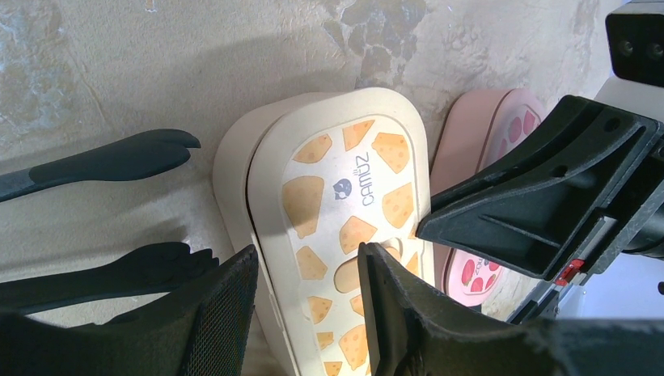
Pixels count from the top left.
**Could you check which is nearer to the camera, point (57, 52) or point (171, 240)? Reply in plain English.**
point (57, 52)

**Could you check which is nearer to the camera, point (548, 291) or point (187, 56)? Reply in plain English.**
point (187, 56)

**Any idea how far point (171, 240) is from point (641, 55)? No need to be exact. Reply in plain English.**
Close to 271 millimetres.

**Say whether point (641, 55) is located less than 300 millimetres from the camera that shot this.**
Yep.

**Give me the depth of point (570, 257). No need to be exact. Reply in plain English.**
It's 191 millimetres away.

